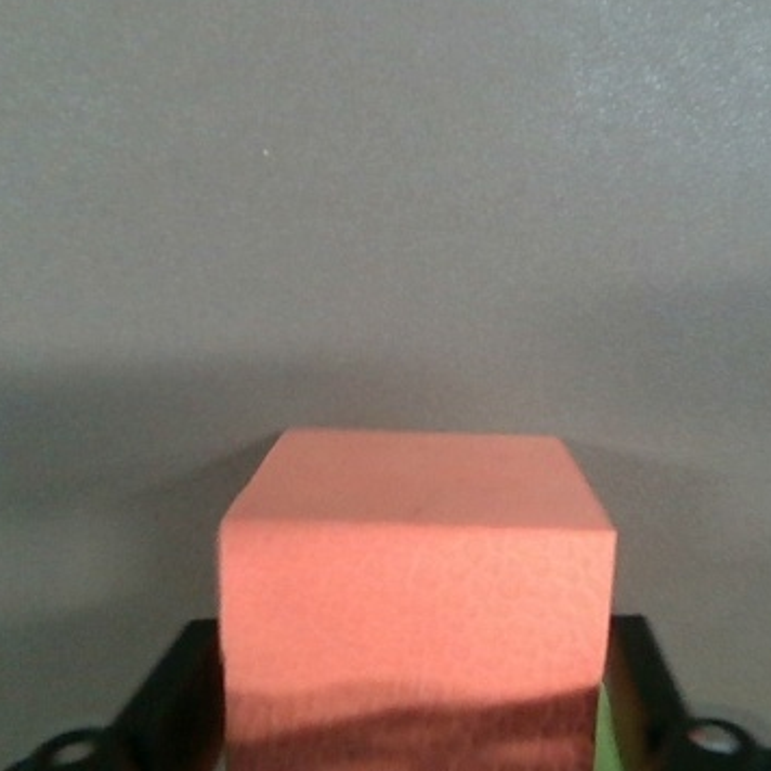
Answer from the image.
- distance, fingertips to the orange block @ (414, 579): 0.043 m
